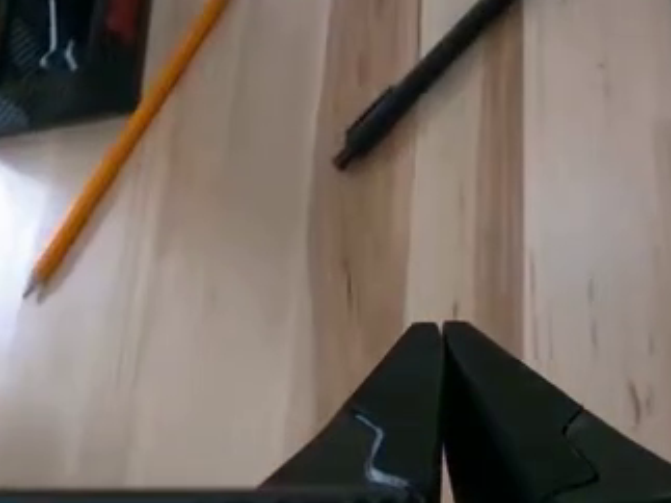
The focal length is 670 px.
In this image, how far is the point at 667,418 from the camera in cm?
21.2

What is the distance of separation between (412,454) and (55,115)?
1.017ft

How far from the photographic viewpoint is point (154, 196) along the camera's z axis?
12.08 inches

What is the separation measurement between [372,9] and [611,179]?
133 millimetres

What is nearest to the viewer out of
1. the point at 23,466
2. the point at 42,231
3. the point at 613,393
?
the point at 613,393

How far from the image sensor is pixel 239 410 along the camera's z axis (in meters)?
0.26

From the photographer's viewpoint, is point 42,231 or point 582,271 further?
point 42,231

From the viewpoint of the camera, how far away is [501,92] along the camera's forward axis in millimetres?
268

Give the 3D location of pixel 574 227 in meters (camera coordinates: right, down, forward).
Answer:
(0.088, -0.009, 0.241)

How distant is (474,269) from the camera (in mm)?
249

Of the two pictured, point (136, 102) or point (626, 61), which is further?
point (136, 102)

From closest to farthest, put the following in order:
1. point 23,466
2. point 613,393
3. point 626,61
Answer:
point 613,393
point 626,61
point 23,466

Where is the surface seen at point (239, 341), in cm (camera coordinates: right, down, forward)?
(-3.7, 3.6, 27.1)

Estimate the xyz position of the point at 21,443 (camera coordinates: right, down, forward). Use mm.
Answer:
(-128, 79, 288)

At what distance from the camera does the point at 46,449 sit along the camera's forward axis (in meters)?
0.28

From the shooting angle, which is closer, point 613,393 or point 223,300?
point 613,393

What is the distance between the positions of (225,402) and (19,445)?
93mm

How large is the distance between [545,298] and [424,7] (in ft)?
0.46

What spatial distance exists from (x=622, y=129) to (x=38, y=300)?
257mm

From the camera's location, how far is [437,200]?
262 mm

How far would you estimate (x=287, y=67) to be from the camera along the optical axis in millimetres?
307

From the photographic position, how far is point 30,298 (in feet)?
1.02

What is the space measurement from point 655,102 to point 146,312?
22.1 centimetres
